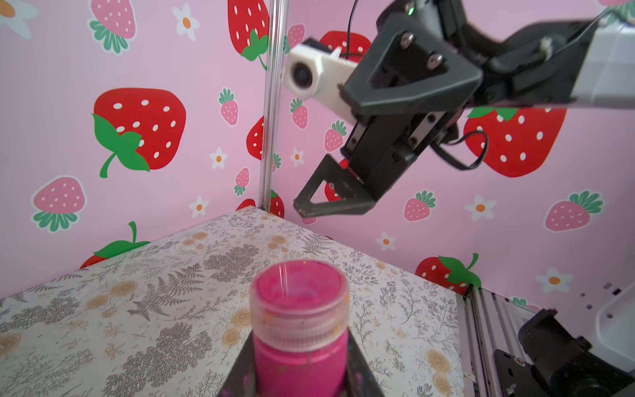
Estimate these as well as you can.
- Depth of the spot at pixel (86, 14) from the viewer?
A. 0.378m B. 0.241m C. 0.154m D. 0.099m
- A.
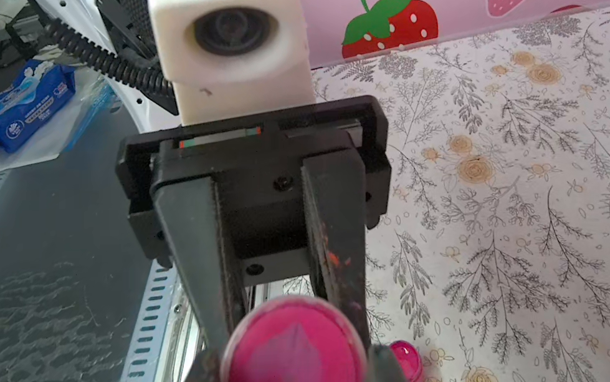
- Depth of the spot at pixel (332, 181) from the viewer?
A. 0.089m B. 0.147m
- B.
